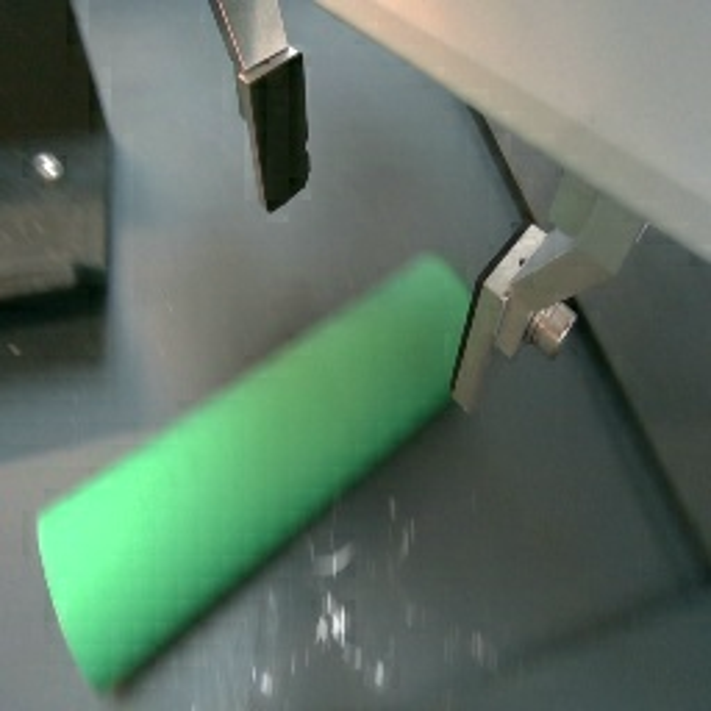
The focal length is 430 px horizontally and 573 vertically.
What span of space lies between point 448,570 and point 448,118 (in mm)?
203

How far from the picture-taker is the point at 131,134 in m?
0.227

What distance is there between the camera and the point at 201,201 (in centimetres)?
21.2

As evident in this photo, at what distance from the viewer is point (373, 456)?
0.151 meters

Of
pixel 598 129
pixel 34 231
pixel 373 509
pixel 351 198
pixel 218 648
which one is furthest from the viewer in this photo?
pixel 351 198

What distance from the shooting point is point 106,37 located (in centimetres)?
26.1

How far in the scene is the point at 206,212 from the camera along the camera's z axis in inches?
8.26

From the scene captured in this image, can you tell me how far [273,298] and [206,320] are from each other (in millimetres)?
29

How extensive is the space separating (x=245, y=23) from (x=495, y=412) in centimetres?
14.1

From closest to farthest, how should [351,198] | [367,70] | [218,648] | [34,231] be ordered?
1. [218,648]
2. [34,231]
3. [351,198]
4. [367,70]

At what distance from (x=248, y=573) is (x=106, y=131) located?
184 millimetres

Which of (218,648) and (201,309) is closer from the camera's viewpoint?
(218,648)

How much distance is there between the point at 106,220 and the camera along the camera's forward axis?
196 mm

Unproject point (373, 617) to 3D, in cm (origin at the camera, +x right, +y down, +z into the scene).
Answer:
(0.9, 6.5, 14.3)

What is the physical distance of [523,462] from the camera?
0.567 ft

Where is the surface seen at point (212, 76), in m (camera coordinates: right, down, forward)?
(-0.080, -0.125, 0.256)

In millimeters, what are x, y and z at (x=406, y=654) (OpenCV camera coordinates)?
(19, 72, 139)

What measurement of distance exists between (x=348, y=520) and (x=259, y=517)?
1.48 inches

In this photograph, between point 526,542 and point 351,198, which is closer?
point 526,542

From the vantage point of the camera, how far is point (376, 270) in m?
0.206

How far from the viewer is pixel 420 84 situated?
0.276 m

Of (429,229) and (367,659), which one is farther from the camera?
(429,229)

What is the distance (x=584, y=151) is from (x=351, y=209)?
0.163 meters
